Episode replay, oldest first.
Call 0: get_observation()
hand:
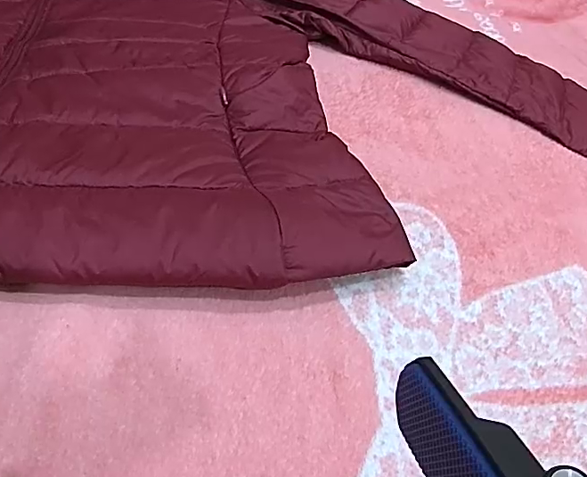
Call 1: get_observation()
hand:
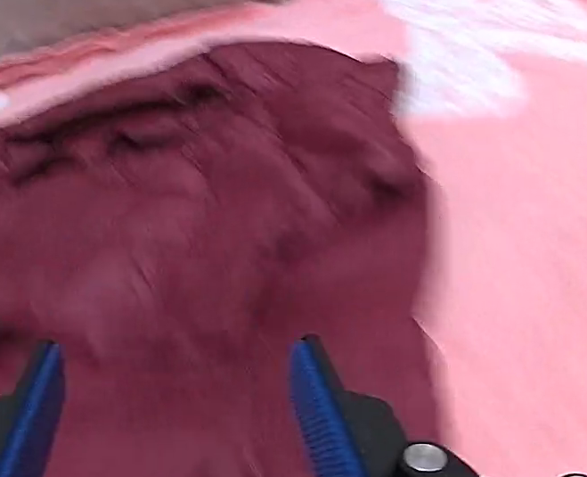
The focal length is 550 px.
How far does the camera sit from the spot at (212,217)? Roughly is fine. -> Its depth is about 33 centimetres.
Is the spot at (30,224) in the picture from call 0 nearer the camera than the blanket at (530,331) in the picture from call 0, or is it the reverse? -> It looks like the spot at (30,224) in the picture from call 0 is nearer.
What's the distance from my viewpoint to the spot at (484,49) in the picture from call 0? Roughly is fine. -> Maybe 56 centimetres.
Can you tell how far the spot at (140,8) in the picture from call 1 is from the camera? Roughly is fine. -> About 58 centimetres from the camera.
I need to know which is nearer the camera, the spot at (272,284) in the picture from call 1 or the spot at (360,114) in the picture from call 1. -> The closer one is the spot at (272,284) in the picture from call 1.
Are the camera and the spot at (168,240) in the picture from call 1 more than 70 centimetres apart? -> No
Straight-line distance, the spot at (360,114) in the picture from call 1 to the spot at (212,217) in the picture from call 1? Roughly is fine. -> Straight line: 12 centimetres.
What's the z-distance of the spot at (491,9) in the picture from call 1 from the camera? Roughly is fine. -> It's 48 centimetres away.
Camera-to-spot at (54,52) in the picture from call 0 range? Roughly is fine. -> It's roughly 39 centimetres from the lens.
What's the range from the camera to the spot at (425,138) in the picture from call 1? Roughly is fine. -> 37 centimetres.
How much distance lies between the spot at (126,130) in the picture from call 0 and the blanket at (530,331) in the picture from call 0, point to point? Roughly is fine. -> That's roughly 28 centimetres.
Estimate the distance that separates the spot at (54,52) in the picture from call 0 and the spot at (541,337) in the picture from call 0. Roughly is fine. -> It's about 41 centimetres.
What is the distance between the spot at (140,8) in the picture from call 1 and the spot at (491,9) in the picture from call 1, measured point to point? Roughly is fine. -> 39 centimetres
